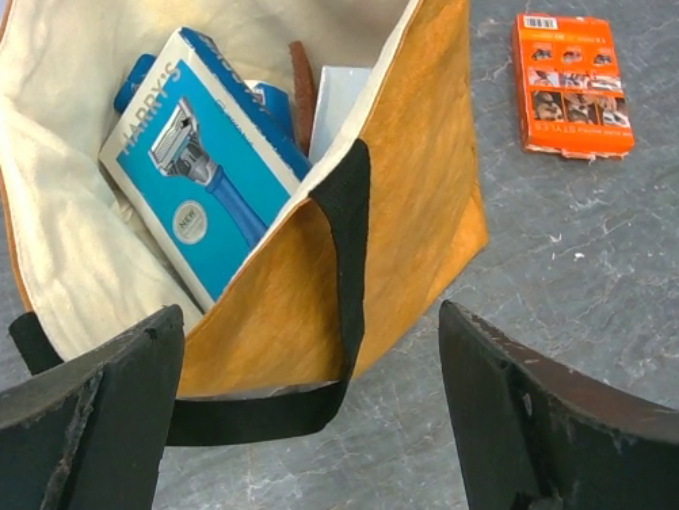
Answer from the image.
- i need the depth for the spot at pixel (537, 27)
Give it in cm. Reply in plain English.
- Around 57.9 cm.
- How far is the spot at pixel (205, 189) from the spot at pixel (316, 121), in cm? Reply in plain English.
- ~8.3 cm
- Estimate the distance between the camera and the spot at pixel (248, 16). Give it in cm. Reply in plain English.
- Somewhere near 37.6 cm.
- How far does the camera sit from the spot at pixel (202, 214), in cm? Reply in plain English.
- It's roughly 33.8 cm from the lens.
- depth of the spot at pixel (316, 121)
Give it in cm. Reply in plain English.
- Approximately 32.3 cm.
